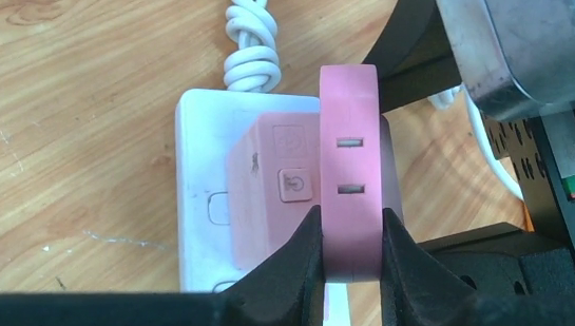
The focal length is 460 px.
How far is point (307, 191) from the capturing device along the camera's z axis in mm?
158

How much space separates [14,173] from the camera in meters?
0.23

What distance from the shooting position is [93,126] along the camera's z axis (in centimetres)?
24.3

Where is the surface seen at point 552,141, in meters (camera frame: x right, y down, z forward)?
(0.062, -0.005, 0.099)

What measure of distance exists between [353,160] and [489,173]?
0.24 meters

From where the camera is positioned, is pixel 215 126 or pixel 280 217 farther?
pixel 215 126

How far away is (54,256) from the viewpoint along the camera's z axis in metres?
0.22

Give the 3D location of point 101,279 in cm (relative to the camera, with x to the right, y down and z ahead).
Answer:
(-8.5, 5.4, 22.7)

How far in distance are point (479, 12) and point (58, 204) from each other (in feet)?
0.72

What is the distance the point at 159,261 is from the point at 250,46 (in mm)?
121

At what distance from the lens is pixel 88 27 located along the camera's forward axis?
0.26 m

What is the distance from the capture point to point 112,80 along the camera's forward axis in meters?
0.25

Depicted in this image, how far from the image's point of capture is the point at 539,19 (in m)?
0.05

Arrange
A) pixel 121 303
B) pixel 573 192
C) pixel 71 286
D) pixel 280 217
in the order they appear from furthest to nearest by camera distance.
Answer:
pixel 71 286 → pixel 280 217 → pixel 573 192 → pixel 121 303

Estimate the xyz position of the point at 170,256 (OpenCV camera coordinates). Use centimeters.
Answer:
(-5.7, 4.7, 23.8)

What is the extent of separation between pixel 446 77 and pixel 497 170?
0.13 metres

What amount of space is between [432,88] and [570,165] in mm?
95

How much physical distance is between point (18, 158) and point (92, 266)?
6.0 centimetres

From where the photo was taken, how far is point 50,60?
0.804ft

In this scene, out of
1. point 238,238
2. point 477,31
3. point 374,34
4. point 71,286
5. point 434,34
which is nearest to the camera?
point 477,31

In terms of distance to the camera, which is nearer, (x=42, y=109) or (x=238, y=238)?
(x=238, y=238)

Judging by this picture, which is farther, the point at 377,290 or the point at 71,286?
the point at 377,290

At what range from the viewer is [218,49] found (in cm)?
27.7
